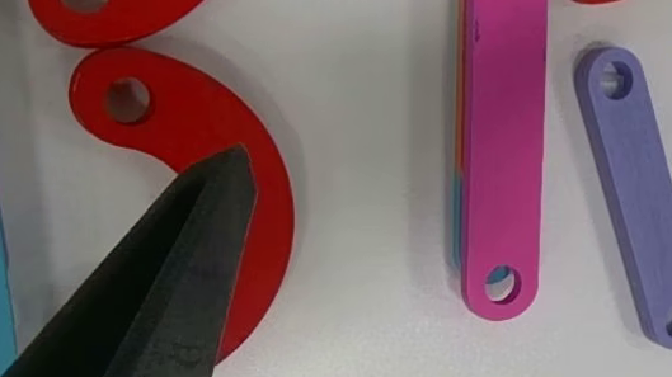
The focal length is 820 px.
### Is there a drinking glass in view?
No, there is no drinking glass in view.

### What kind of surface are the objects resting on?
The objects are resting on a plain white surface.

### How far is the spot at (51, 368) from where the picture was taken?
around 8.5 centimetres

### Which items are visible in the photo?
Red curved pieces, a pink bar, a purple bar, parts of blue and orange pieces, and a dark pointed gripper finger.

